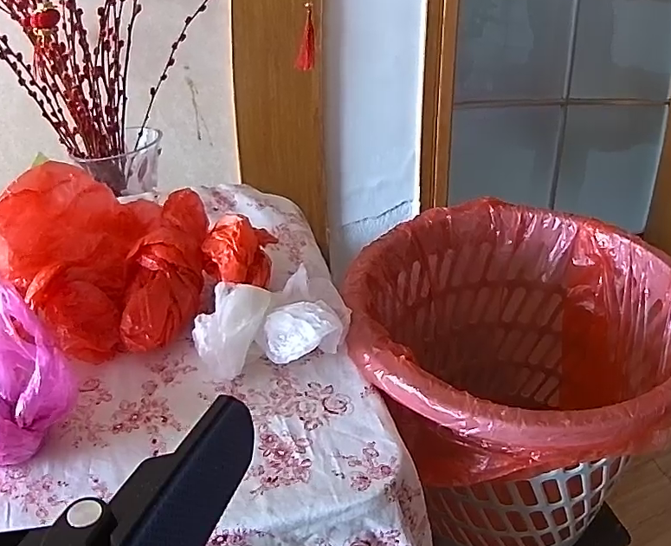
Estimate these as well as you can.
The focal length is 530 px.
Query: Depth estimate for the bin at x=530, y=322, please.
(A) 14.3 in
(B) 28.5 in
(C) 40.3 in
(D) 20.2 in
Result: (D)
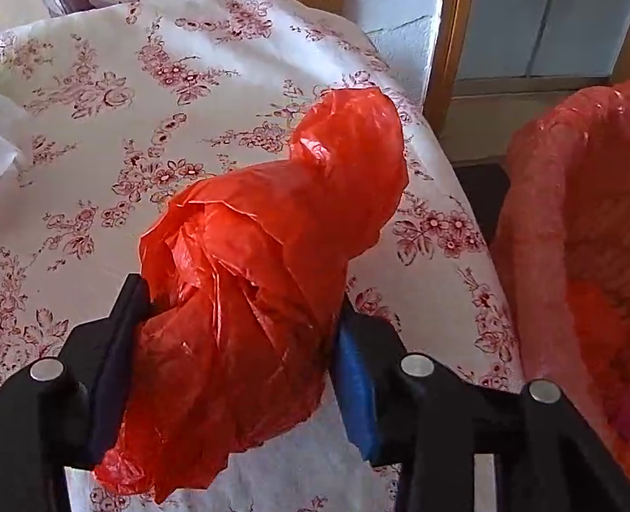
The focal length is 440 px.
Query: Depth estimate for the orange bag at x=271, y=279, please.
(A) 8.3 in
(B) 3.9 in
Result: (B)
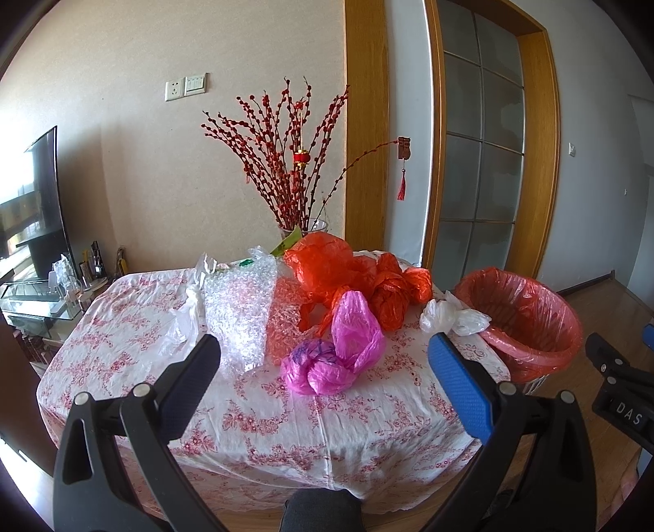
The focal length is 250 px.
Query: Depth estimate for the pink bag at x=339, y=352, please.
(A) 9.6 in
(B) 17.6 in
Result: (A)
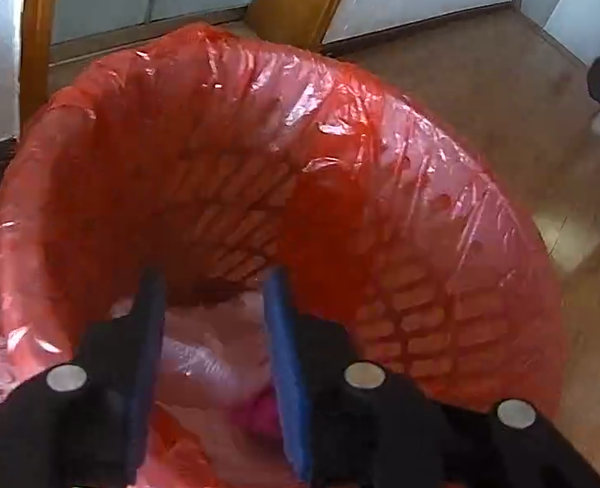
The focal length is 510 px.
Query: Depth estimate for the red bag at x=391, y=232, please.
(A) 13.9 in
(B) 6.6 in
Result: (A)
